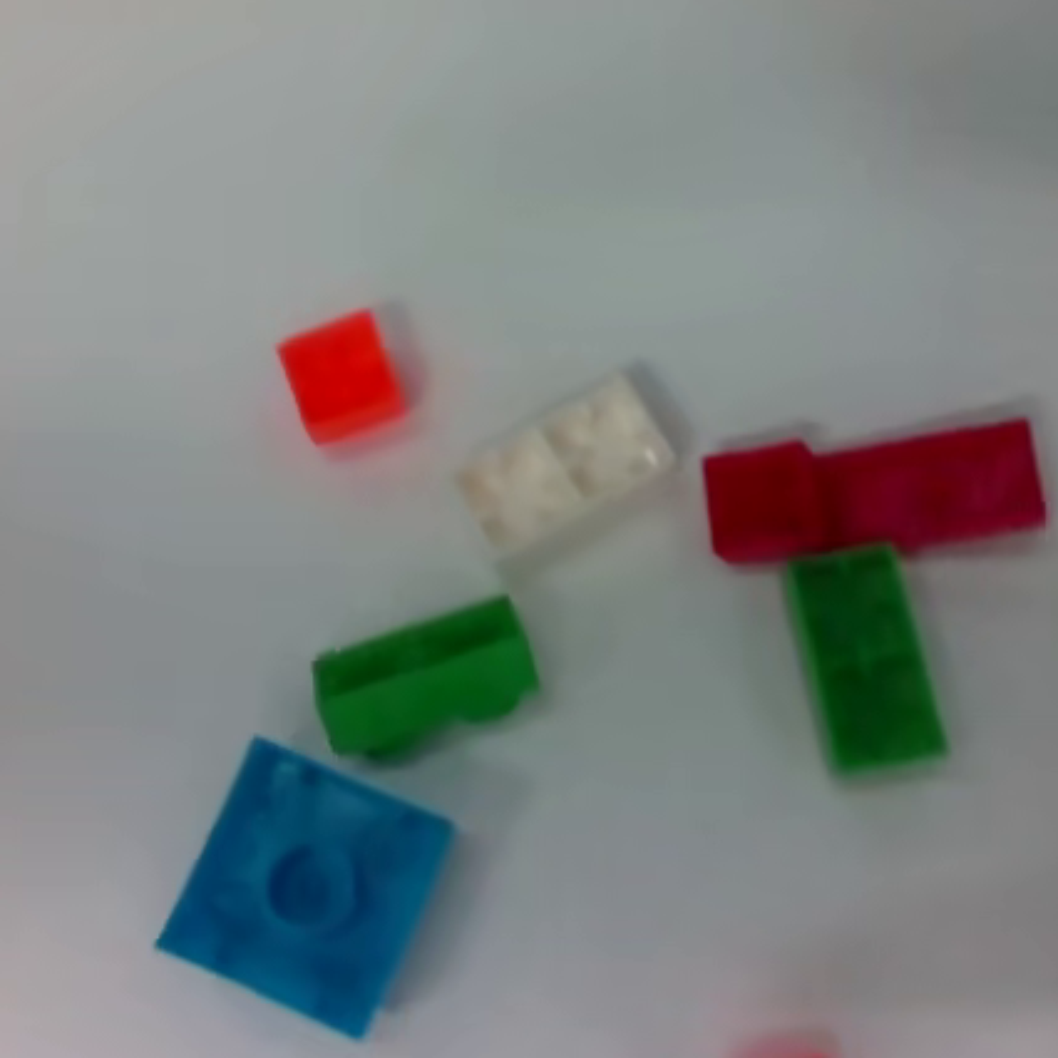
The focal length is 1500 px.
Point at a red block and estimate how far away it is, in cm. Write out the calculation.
Pixel: (336, 363)
Edge pixels: (321, 325), (362, 429)
Span in pixels = sqrt((362 - 321)^2 + (429 - 325)^2) = 112 px
Actual span ≈ 1.8 cm
Distance = focal length * actual span / span in pixels = 1500 * 1.8 / 112 = 24.1 cm
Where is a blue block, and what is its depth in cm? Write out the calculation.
Pixel: (304, 897)
Edge pixels: (260, 992), (357, 782)
Span in pixels = sqrt((357 - 260)^2 + (992 - 782)^2) = 231 px
Actual span ≈ 3.1 cm
Distance = focal length * actual span / span in pixels = 1500 * 3.1 / 231 = 20.1 cm
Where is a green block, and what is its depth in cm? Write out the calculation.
Pixel: (855, 629)
Edge pixels: (836, 551), (891, 765)
Span in pixels = sqrt((891 - 836)^2 + (765 - 551)^2) = 221 px
Actual span ≈ 3.2 cm
Distance = focal length * actual span / span in pixels = 1500 * 3.2 / 221 = 21.7 cm
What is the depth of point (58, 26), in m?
0.270
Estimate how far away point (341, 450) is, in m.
0.246
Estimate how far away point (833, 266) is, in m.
0.252
